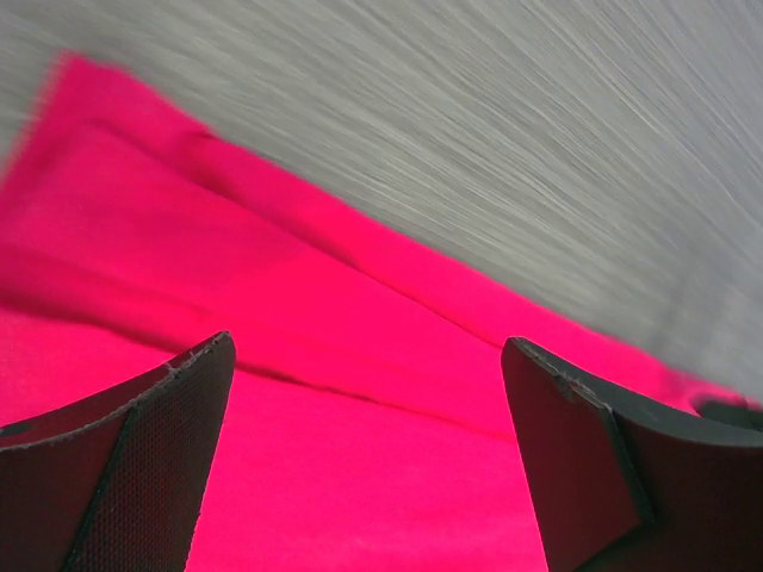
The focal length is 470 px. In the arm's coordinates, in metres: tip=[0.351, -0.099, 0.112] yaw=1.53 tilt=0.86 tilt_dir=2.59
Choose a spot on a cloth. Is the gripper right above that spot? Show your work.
Cloth: pixel (152, 237)
Spot straight below the gripper: (278, 299)
Error right in the picture ≈ -0.054 m
Error up in the picture ≈ 0.032 m
Picture right, in the arm's axes = (cos(yaw), sin(yaw)) = (cos(1.53), sin(1.53)) = (0.041, 0.999)
Picture up, in the arm's axes = (-sin(yaw), cos(yaw)) = (-0.999, 0.041)
Move = error right × picture right + error up × picture up = -0.054 × (0.041, 0.999) + 0.032 × (-0.999, 0.041) = (-0.034, -0.053) m
Goal = tip + move = (0.351, -0.099) + (-0.034, -0.053) = (0.317, -0.152) m
Distance to move = √((-0.034)² + (-0.053)²) = 0.063 m
Lined up (within 0.02 m)? 0.063 ≥ 0.02, so no
